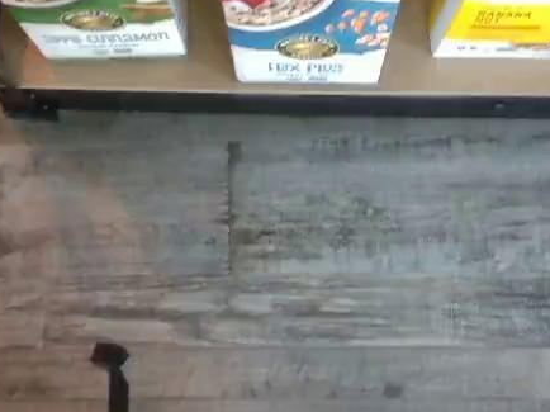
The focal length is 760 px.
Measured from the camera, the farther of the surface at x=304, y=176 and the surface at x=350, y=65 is the surface at x=304, y=176.
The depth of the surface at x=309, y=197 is 74.4 centimetres.
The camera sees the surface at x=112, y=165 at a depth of 75.7 centimetres.
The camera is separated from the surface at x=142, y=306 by 73.3 centimetres.
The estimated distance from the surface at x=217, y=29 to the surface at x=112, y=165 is 17.3 centimetres.
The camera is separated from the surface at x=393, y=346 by 71.7 centimetres.
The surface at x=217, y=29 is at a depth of 69.0 centimetres.
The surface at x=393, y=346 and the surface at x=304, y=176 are 18.4 centimetres apart.
